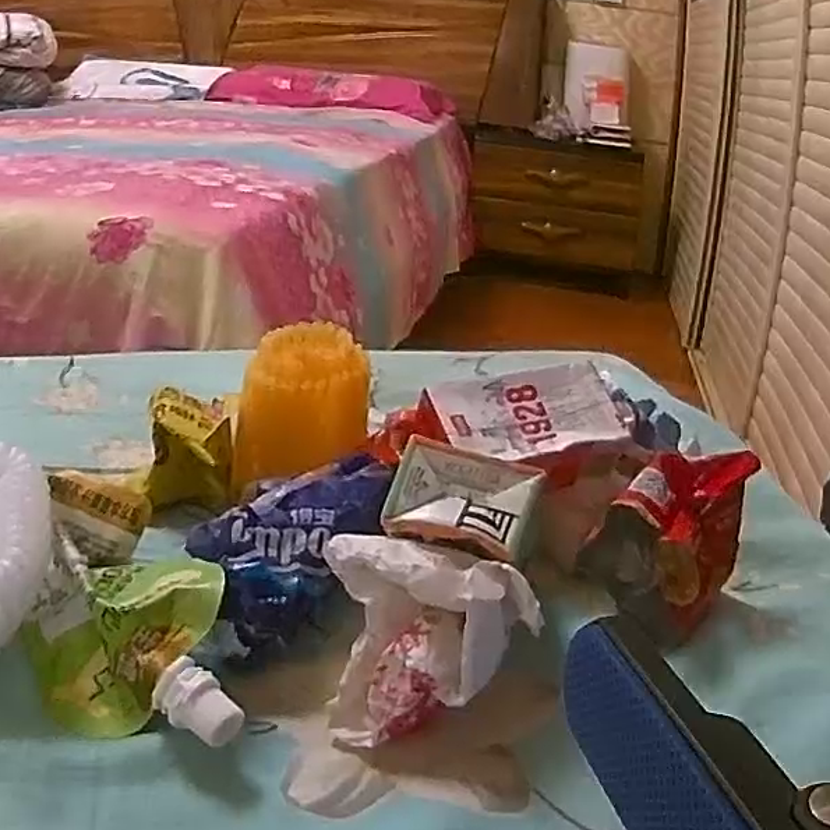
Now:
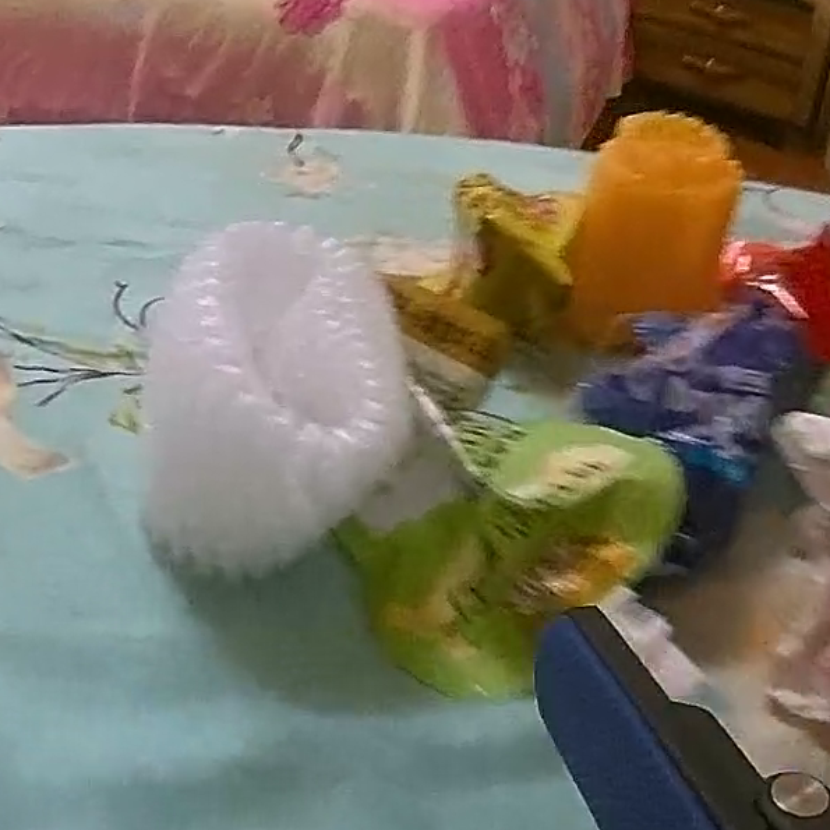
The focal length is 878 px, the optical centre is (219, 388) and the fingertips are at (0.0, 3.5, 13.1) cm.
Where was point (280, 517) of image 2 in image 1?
out of view
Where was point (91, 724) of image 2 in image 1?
out of view
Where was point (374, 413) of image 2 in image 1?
[13, 557]
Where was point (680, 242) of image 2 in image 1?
[317, 421]
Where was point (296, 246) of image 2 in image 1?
out of view
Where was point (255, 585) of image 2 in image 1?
out of view
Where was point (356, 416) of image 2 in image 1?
[2, 560]
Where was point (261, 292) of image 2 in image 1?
out of view
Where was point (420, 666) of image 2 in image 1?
[70, 720]
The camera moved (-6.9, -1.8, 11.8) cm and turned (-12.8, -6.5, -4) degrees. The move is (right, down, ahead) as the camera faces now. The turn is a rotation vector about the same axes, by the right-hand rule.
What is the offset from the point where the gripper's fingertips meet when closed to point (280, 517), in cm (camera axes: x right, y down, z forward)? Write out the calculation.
In image 1: out of view, so can't triangulate
Estimated depth ≈ 18.1 cm
Right of the camera = (x - centre x) × depth / focal length = (280 - 219) × 18.1 / 878 = 1.3 cm
Down from the camera = (y - centre y) × depth / focal length = (517 - 388) × 18.1 / 878 = 2.7 cm
From the fingertips = (right, down, depth) - fingertips = (1.3, 2.7, 18.1) - (0.0, 3.5, 13.1) = (1.3, -0.8, 5.0) cm
Would closing now pinch that exact spot? no
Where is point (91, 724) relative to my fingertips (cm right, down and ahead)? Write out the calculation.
In image 1: out of view, so can't triangulate
Estimated depth ≈ 18.0 cm
Right of the camera ≈ -2.8 cm
Down from the camera ≈ 7.3 cm
From the fingertips = (right, down, depth) - fingertips = (-2.8, 7.3, 18.0) - (0.0, 3.5, 13.1) = (-2.8, 3.8, 4.9) cm
Would closing now pinch that exact spot? no
